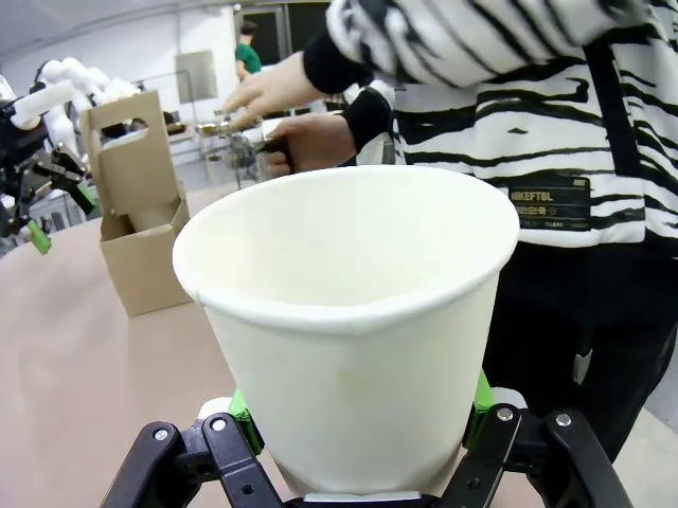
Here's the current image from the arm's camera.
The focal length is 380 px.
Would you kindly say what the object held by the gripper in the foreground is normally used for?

It is normally used for holding drinks.

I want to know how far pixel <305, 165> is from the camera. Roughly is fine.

Approximately 43 centimetres.

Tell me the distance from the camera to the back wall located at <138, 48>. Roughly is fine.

Approximately 438 centimetres.

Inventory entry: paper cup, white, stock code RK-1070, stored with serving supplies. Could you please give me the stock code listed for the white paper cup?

The stock code listed is RK-1070.

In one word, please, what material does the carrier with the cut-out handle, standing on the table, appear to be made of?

Cardboard

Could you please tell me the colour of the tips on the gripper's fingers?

Bright green

